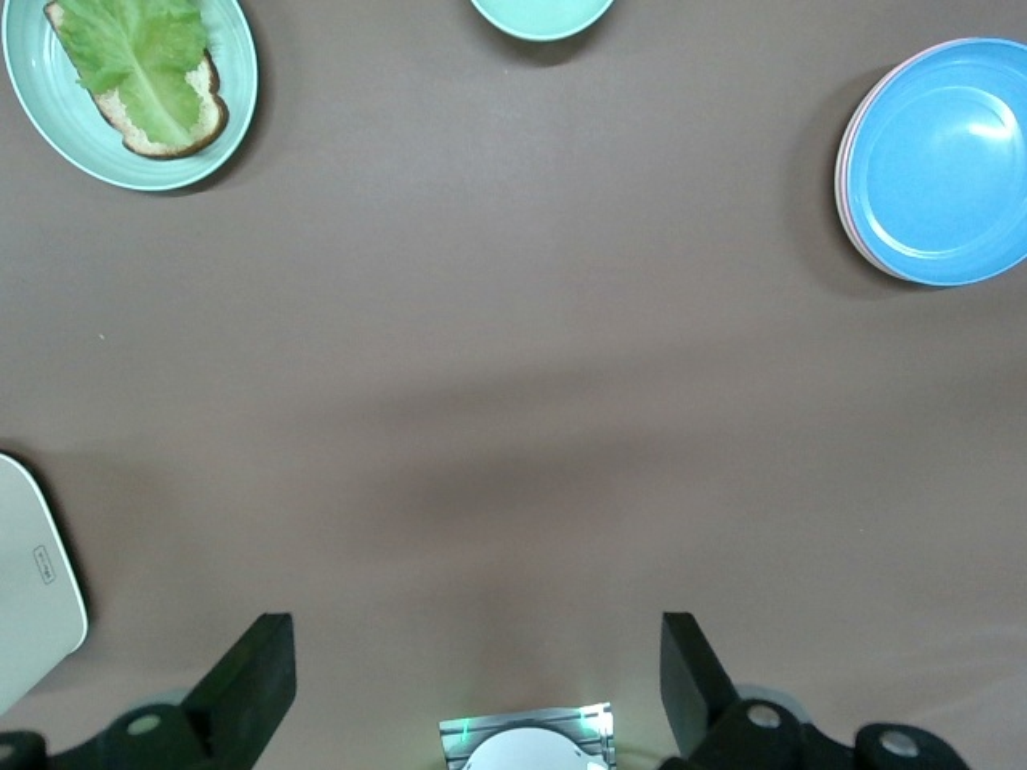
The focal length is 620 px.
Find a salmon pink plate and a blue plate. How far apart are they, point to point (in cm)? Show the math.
Salmon pink plate: at (843, 162), depth ≈ 53.6 cm
Blue plate: at (945, 162), depth ≈ 55.0 cm
Gap across the image ≈ 9.9 cm
Depth gap = 55.0 − 53.6 = 1.4 cm
Distance = √(gap across the image² + depth gap²) = √(9.9² + 1.4²) = 10.0 cm
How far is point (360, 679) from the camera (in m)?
0.683
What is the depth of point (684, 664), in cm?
12.5
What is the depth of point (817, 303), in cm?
58.7
